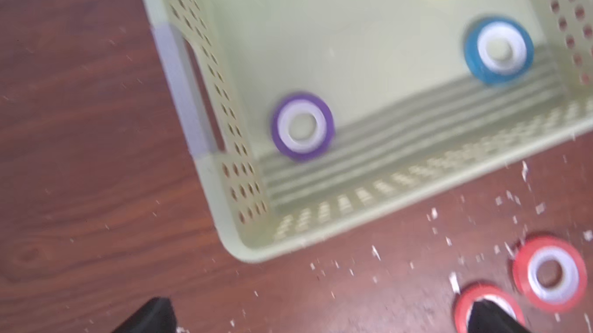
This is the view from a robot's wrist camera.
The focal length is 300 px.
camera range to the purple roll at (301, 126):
25.7 centimetres.
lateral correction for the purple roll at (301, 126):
Left.
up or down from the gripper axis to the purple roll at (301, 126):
Down.
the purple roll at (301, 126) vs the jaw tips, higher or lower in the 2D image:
Higher.
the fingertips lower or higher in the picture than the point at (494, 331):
Higher.
